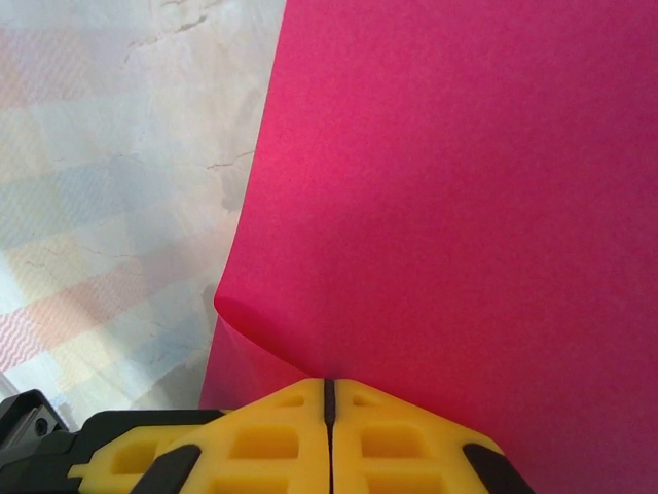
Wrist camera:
> For alignment with the sheet @ (x=463, y=197), is a rightward move of the end effector required? True or false?
True
